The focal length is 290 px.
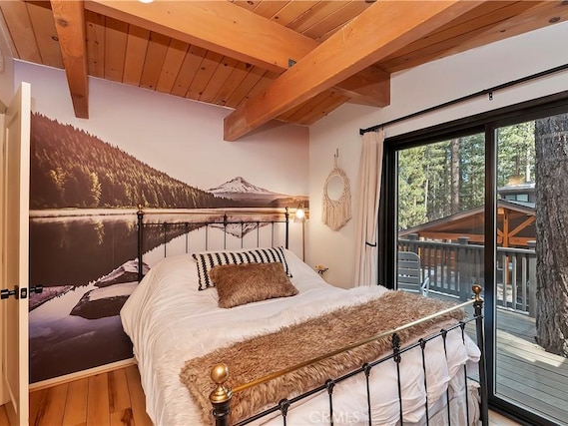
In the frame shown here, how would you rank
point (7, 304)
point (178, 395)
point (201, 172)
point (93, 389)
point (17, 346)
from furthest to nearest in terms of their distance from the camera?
point (201, 172) → point (93, 389) → point (7, 304) → point (17, 346) → point (178, 395)

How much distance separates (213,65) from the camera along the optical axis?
7.82 feet

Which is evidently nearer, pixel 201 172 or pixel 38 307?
pixel 38 307

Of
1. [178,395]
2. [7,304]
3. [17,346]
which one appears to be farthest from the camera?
[7,304]

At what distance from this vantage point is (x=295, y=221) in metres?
3.53

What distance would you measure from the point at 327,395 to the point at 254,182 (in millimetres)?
2427

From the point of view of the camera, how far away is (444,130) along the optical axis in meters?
2.29

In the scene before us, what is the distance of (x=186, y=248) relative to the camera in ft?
9.49

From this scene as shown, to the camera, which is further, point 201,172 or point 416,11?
point 201,172

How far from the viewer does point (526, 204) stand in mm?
1920

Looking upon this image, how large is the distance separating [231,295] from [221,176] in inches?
53.9

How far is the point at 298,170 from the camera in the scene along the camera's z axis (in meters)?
3.61

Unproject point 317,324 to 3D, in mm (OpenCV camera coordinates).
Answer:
(187, 607, 1583)

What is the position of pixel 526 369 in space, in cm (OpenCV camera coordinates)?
(171, 110, 198)

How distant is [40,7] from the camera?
1.75m

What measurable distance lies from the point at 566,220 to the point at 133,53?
10.3 ft

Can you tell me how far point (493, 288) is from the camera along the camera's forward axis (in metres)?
2.03

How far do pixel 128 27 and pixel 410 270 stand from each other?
115 inches

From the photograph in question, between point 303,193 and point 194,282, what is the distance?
1.81 m

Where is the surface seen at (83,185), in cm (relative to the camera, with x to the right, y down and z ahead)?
(-163, -23, 246)

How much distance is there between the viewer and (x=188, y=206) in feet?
9.47

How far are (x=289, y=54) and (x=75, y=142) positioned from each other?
1.84m
